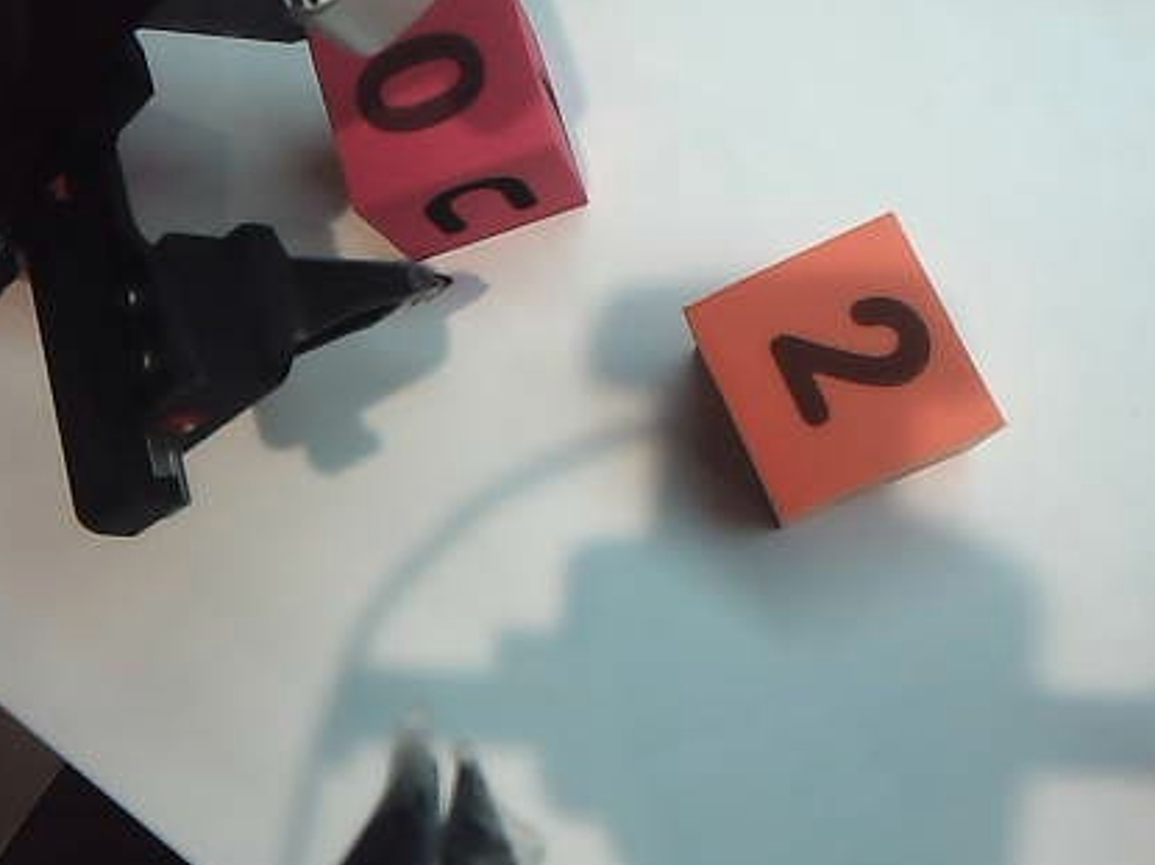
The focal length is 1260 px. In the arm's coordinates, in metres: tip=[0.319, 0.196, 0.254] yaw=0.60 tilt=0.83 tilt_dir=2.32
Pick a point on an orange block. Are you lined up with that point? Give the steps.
Orange block: at (839, 362)
Spot straight below the gripper: (678, 695)
Offset right in the image ≈ 0.039 m
Offset up in the image ≈ 0.070 m
Image right, in the arm's axes = (cos(yaw), sin(yaw)) = (cos(0.60), sin(0.60)) = (0.825, 0.565)
Image up, in the arm's axes = (-sin(yaw), cos(yaw)) = (-0.565, 0.825)
Move = offset right × image right + offset up × image up = 0.039 × (0.825, 0.565) + 0.070 × (-0.565, 0.825) = (-0.007, 0.080) m
Goal = tip + move = (0.319, 0.196) + (-0.007, 0.080) = (0.312, 0.276) m
Length of the move = √((-0.007)² + 0.080²) = 0.080 m
Lined up (within 0.02 m)? 0.080 ≥ 0.02, so no
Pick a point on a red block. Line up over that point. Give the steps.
Red block: at (449, 123)
Spot straight below the gripper: (678, 695)
Offset right in the image ≈ -0.048 m
Offset up in the image ≈ 0.128 m
Image right, in the arm's axes = (cos(yaw), sin(yaw)) = (cos(0.60), sin(0.60)) = (0.825, 0.565)
Image up, in the arm's axes = (-sin(yaw), cos(yaw)) = (-0.565, 0.825)
Move = offset right × image right + offset up × image up = -0.048 × (0.825, 0.565) + 0.128 × (-0.565, 0.825) = (-0.112, 0.078) m
Goal = tip + move = (0.319, 0.196) + (-0.112, 0.078) = (0.207, 0.274) m
Length of the move = √((-0.112)² + 0.078²) = 0.136 m
Already lined up (within 0.02 m)? 0.136 ≥ 0.02, so no
